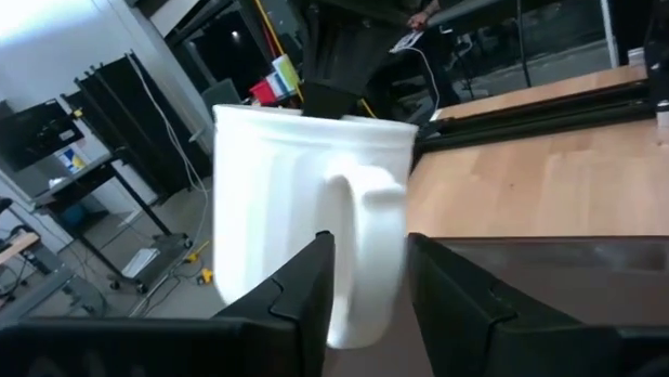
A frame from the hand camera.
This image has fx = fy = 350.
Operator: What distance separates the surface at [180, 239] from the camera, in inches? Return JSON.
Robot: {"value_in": 119.1}
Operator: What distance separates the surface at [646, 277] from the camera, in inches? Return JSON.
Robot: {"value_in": 10.8}
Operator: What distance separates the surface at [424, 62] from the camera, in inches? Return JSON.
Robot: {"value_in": 73.3}
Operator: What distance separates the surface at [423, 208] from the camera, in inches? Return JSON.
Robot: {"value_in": 19.3}
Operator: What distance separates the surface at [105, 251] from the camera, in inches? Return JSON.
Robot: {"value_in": 142.8}
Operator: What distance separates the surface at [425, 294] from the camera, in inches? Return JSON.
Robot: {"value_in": 3.6}
